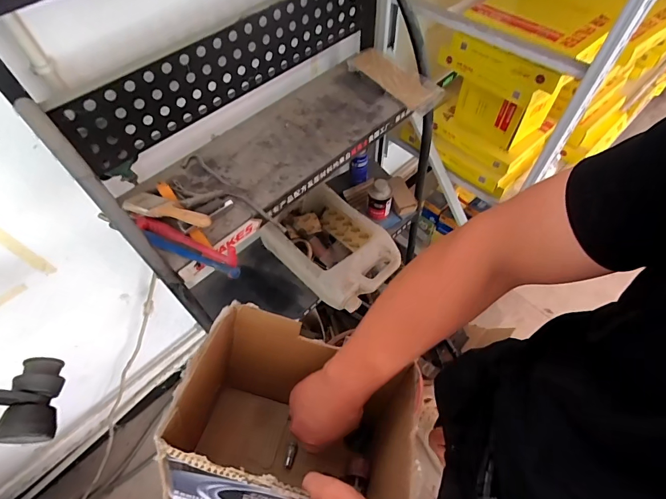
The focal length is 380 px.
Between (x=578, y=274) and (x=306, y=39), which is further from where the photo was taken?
(x=306, y=39)

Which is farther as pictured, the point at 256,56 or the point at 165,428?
the point at 256,56

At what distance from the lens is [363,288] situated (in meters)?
0.92

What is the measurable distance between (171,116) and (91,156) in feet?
0.46

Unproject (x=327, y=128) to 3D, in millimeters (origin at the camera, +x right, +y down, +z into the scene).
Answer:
(-11, -251, 795)

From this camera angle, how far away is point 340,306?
884 mm

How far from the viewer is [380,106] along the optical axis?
80.7 centimetres

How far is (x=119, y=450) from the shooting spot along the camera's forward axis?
4.047 feet

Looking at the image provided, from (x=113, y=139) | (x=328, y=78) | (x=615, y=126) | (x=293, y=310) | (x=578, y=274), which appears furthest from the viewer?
(x=615, y=126)

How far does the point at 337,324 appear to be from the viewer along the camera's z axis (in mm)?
1404

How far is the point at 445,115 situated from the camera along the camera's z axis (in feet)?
3.65

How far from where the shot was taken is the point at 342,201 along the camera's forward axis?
3.280 feet

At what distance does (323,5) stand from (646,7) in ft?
1.73

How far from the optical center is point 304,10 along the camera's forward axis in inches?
27.95

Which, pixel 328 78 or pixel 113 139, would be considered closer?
pixel 113 139

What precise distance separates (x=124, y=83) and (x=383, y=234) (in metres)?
0.60

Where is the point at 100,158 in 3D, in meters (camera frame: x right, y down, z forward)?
(-0.372, -0.146, 0.616)

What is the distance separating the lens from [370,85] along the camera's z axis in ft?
2.73

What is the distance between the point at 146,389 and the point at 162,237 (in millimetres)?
824

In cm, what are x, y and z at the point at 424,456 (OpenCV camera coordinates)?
(28.3, 64.0, 118.8)

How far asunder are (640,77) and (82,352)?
189.7 cm

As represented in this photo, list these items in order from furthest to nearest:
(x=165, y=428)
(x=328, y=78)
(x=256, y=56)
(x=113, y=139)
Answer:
(x=328, y=78)
(x=256, y=56)
(x=113, y=139)
(x=165, y=428)

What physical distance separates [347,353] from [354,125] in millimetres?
504
